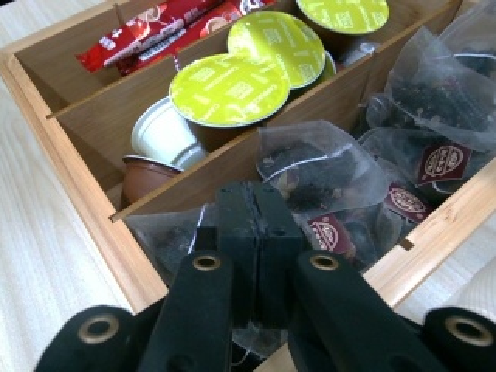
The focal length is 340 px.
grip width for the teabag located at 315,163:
1.8 inches
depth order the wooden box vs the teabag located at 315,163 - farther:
The wooden box
